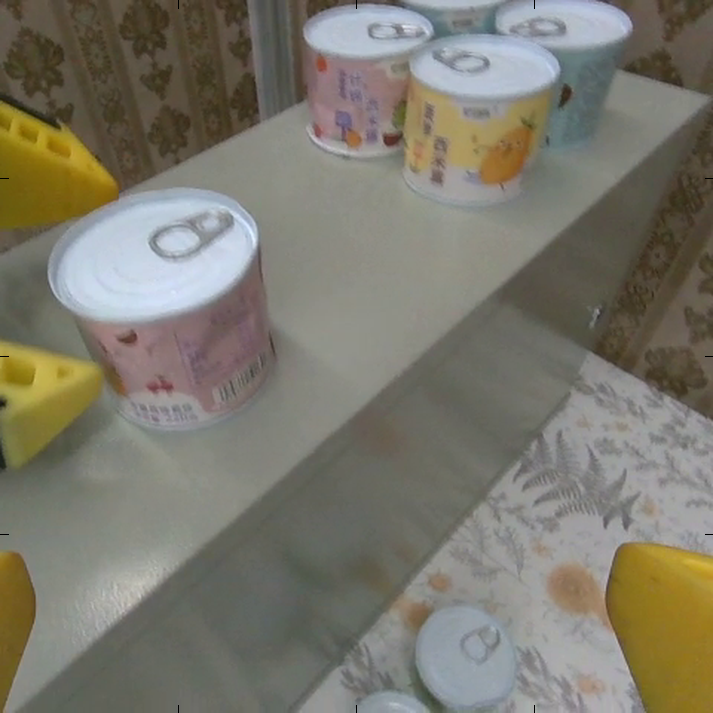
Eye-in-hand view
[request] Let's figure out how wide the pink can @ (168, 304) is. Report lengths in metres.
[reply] 0.069
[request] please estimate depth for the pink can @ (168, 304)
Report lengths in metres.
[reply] 0.189
